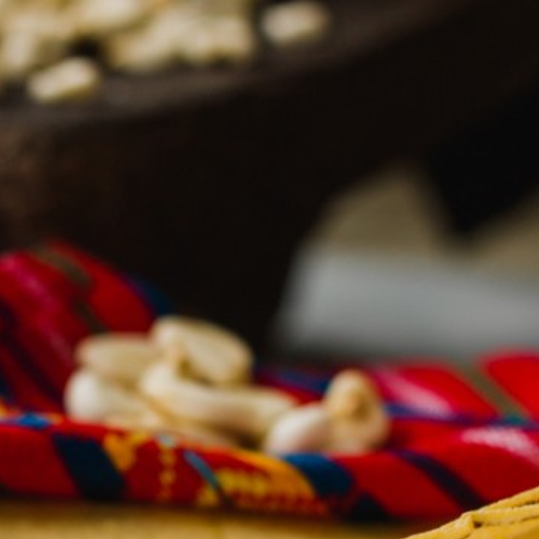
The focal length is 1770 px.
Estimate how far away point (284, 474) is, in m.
0.279
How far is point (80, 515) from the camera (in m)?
0.275
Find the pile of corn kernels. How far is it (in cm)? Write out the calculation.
Position in the image: (215, 394)
Edges: (79, 367), (387, 428)
Apparent size = sqrt((387 - 79)^2 + (428 - 367)^2) = 314 px
Actual size: about 5.6 cm
Distance from the camera = focal length * actual size / apparent size = 1770 * 5.6 / 314 = 31.6 cm
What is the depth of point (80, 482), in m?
0.276
